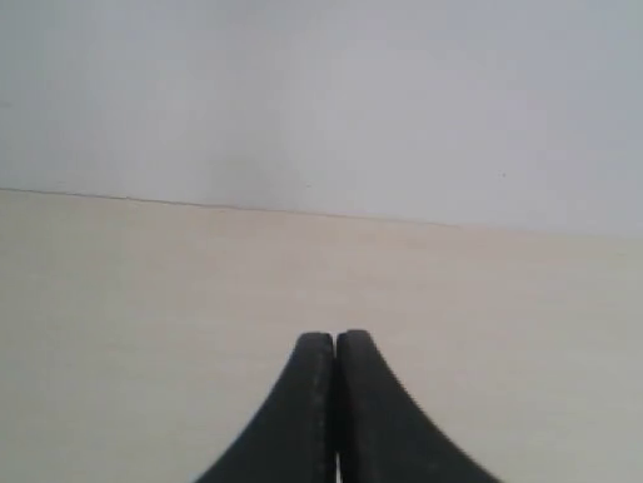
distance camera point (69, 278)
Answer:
66.9 centimeters
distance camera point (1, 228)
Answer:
72.4 centimeters
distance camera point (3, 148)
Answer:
72.0 centimeters
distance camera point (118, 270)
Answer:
67.7 centimeters
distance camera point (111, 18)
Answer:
58.1 centimeters
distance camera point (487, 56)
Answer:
55.9 centimeters
